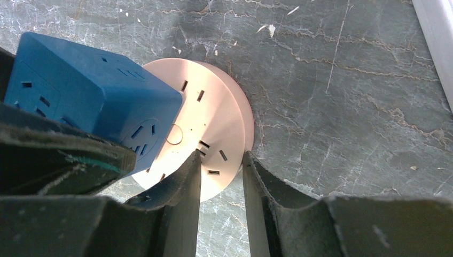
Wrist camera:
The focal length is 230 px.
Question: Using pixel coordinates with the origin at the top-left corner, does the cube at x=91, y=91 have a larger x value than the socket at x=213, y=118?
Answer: No

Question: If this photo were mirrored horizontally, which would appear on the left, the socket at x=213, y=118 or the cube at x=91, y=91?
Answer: The socket

